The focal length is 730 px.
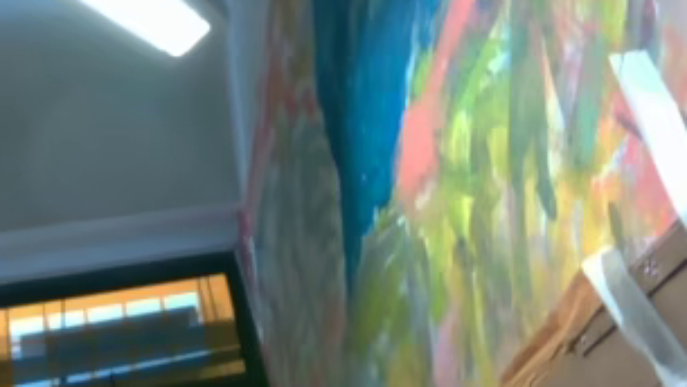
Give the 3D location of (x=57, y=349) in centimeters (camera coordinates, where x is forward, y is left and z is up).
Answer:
(321.6, 131.4, -72.5)

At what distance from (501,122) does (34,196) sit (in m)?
2.510

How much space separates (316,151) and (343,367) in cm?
57.2

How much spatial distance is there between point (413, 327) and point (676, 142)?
0.797m

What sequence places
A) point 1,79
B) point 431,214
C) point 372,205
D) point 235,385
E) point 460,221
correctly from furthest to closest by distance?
point 235,385 → point 1,79 → point 372,205 → point 431,214 → point 460,221

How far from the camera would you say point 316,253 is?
2.050 meters

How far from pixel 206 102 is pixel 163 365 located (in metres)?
1.220

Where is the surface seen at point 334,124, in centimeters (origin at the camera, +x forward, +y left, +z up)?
(172.4, 2.7, 16.1)

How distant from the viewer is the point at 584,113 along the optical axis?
884 millimetres

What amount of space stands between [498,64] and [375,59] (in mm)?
438

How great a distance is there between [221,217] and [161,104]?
675mm

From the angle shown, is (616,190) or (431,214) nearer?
(616,190)

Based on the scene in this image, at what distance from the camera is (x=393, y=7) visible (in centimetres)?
132.0

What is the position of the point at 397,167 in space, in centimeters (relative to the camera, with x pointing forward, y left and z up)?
(141.5, -9.5, 5.0)

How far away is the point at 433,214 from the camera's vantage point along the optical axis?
130.0 cm

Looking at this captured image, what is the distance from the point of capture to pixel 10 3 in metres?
2.437

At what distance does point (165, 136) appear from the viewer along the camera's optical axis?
301.6 centimetres

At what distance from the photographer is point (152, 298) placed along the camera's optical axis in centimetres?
340.3

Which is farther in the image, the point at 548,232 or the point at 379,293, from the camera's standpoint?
the point at 379,293

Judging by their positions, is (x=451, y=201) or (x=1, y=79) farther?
(x=1, y=79)

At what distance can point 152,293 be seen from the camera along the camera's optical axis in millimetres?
3419

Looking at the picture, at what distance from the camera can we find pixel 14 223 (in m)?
3.074

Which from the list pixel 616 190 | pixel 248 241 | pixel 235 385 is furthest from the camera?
pixel 235 385
